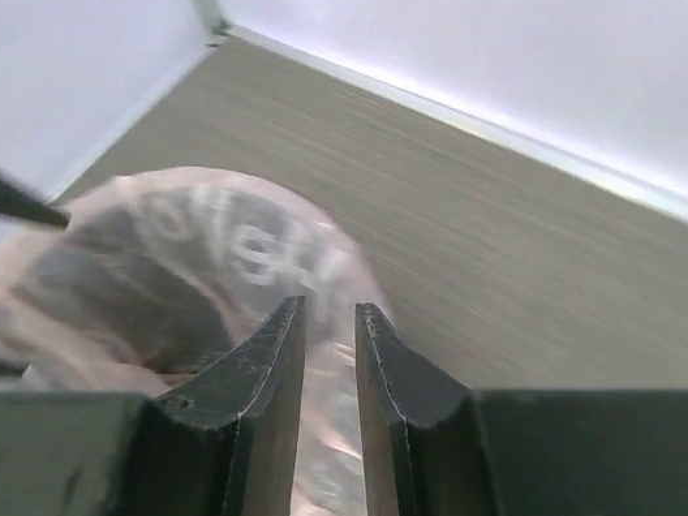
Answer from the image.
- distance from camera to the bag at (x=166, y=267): 349 millimetres
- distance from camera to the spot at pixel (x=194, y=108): 764 millimetres
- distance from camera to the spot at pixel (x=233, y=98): 758 millimetres
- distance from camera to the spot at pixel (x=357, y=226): 613 millimetres
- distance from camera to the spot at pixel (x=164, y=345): 398 millimetres
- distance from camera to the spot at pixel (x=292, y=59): 777 millimetres
